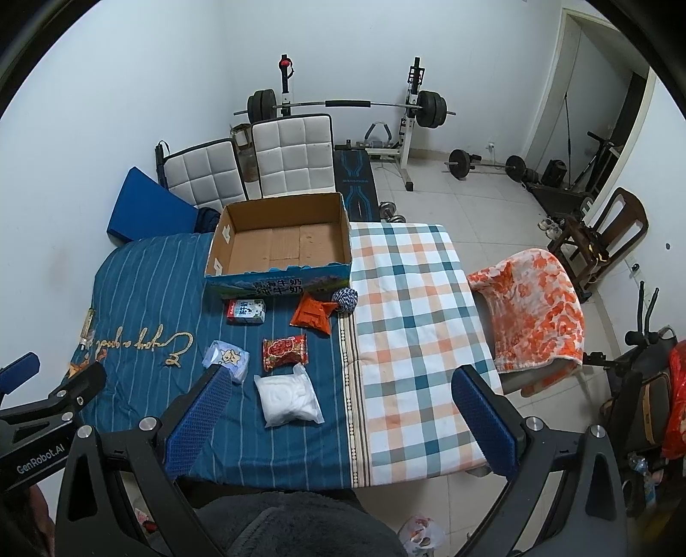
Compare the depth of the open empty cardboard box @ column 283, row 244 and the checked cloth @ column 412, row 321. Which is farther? the open empty cardboard box
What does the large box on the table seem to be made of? Cardboard
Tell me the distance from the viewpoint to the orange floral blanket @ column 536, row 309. 0.602 m
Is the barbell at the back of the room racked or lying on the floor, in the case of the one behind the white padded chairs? It is racked, resting across the upright stands.
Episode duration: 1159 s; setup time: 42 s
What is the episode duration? 1159 s
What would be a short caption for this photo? Gripper facing a cloth-covered table in a home gym
